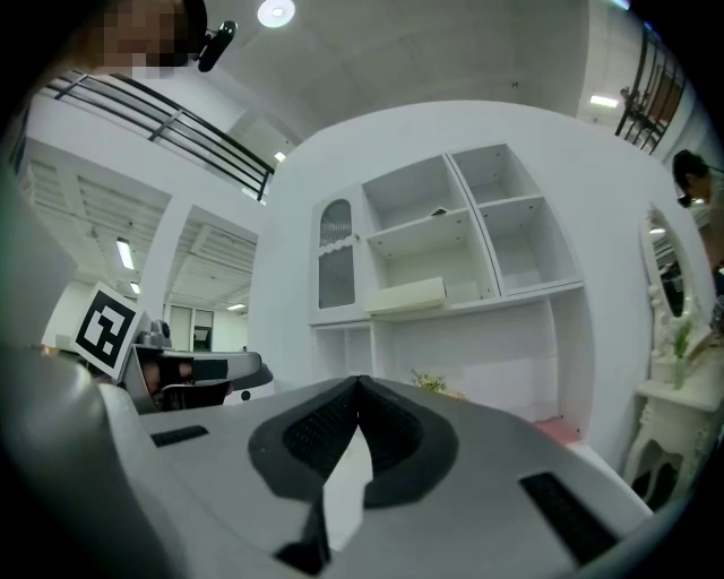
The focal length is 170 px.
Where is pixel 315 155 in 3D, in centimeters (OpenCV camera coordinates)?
(-49.4, -144.0, 149.5)

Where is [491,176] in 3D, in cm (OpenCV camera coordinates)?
(62.6, -55.1, 61.2)

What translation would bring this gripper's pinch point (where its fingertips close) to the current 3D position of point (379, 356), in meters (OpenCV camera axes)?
(0.068, 0.172, 0.453)

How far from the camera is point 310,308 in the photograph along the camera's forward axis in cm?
69.5

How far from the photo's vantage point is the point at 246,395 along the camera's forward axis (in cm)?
65.3

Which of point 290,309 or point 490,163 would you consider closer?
point 490,163

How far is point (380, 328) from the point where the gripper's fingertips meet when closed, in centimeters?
51.6

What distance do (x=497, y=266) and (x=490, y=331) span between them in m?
0.302

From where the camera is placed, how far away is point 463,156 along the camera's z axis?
54.2 centimetres

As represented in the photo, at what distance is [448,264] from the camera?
2.269ft

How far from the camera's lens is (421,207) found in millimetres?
807

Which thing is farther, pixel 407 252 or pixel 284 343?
pixel 284 343

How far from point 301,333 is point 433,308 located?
32.46 inches

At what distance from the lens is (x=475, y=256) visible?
0.552 metres

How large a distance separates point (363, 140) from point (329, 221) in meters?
1.049

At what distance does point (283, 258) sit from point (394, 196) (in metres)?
0.959

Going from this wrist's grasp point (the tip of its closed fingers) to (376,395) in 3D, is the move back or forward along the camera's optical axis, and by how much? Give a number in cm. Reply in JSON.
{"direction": "back", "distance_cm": 1.8}

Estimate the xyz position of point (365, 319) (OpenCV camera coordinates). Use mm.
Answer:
(14, 96, 570)

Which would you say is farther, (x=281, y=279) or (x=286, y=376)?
(x=281, y=279)

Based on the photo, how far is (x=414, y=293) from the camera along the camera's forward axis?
0.444 metres

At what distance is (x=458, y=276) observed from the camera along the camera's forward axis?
66.2 centimetres

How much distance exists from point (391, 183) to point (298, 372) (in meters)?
1.178

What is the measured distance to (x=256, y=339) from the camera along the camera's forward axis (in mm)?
1282

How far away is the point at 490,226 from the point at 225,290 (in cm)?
447.2

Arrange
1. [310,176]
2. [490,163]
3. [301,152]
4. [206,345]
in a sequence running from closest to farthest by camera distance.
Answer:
[490,163]
[310,176]
[301,152]
[206,345]

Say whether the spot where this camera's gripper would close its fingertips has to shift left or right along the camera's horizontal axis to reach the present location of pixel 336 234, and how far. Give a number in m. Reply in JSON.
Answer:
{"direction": "left", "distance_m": 0.102}

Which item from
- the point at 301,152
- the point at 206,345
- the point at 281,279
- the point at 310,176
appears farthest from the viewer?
the point at 206,345
